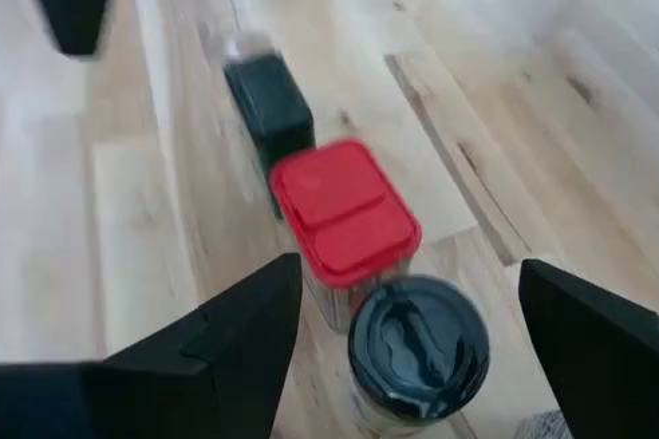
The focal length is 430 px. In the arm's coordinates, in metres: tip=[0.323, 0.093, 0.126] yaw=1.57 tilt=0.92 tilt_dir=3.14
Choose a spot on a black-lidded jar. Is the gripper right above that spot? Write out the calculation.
Black-lidded jar: pixel (417, 340)
Going straight down, the gripper lands at: (406, 314)
Offset right in the image ≈ 0.003 m
Offset up in the image ≈ -0.008 m
Image right, in the arm's axes = (cos(yaw), sin(yaw)) = (cos(1.57), sin(1.57)) = (0.001, 1.000)
Image up, in the arm's axes = (-sin(yaw), cos(yaw)) = (-1.000, 0.001)
Move = offset right · image right + offset up · image up = 0.003 · (0.001, 1.000) + (-0.008) · (-1.000, 0.001) = (0.008, 0.003) m
Target = tip + move = (0.323, 0.093) + (0.008, 0.003) = (0.331, 0.096) m
Length of the move = √(0.008² + 0.003²) = 0.009 m
Lined up (within 0.02 m)? 0.009 < 0.02, so yes
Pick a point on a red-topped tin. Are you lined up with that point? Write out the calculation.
Red-topped tin: pixel (351, 220)
Going straight down, the gripper lands at: (406, 314)
Offset right in the image ≈ -0.019 m
Offset up in the image ≈ 0.047 m
Image right, in the arm's axes = (cos(yaw), sin(yaw)) = (cos(1.57), sin(1.57)) = (0.001, 1.000)
Image up, in the arm's axes = (-sin(yaw), cos(yaw)) = (-1.000, 0.001)
Move = offset right · image right + offset up · image up = -0.019 · (0.001, 1.000) + 0.047 · (-1.000, 0.001) = (-0.047, -0.019) m
Target = tip + move = (0.323, 0.093) + (-0.047, -0.019) = (0.276, 0.074) m
Length of the move = √((-0.047)² + (-0.019)²) = 0.051 m
Lined up (within 0.02 m)? 0.051 ≥ 0.02, so no
